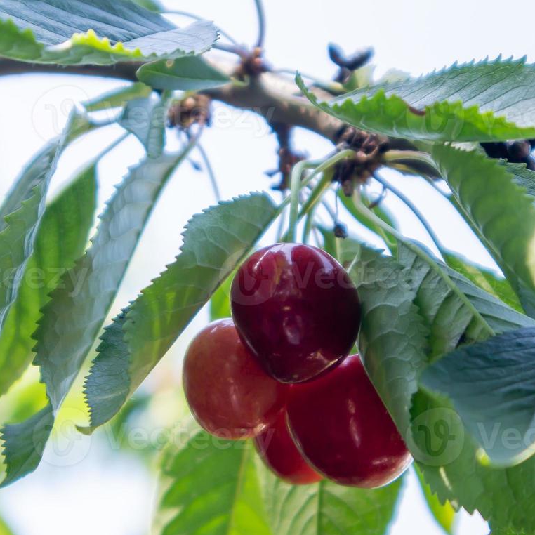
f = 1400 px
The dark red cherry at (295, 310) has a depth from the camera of 9.3 in.
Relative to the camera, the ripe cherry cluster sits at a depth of 9.6 in.
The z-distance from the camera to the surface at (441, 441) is 8.7 in.
